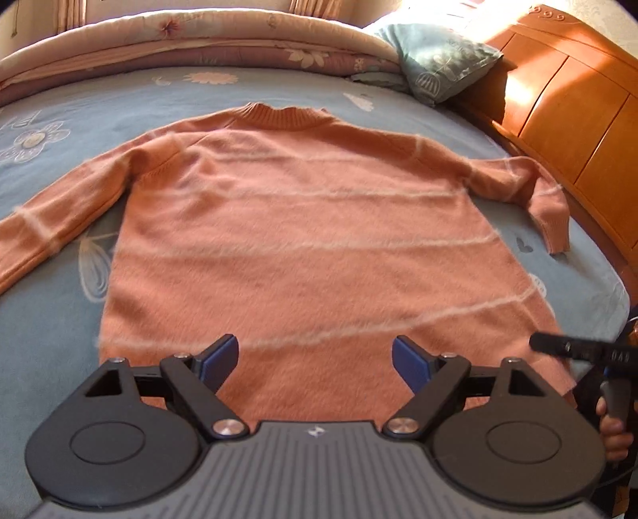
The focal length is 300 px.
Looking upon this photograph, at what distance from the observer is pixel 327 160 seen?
0.396 meters

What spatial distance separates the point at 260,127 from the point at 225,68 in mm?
519

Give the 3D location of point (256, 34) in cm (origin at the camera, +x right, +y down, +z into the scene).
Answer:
(-18.9, -74.8, 71.7)

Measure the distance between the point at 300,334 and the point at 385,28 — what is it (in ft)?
4.443

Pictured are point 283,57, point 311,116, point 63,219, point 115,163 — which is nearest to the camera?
point 63,219

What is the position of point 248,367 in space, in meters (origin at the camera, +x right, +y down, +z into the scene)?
(-0.044, 0.064, 0.185)

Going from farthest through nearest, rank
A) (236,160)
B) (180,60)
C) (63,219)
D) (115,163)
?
(180,60) → (236,160) → (115,163) → (63,219)

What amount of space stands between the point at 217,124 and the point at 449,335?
426 millimetres

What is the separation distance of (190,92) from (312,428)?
0.683m

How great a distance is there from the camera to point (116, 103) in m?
0.445

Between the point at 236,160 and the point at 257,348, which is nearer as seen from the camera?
the point at 257,348

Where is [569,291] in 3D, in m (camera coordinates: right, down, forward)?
(0.412, 0.036, 0.350)

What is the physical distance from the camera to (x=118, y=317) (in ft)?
0.581

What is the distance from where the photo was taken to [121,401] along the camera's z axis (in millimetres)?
61

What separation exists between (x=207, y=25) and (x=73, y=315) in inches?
36.08

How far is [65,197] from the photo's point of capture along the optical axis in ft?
0.713

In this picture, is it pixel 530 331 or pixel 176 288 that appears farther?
pixel 530 331

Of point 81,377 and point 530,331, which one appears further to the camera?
point 530,331

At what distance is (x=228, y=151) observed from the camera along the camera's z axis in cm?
36.1

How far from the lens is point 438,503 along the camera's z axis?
36mm

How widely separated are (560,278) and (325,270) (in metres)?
0.409

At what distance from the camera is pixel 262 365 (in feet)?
0.619

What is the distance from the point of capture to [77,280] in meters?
0.193
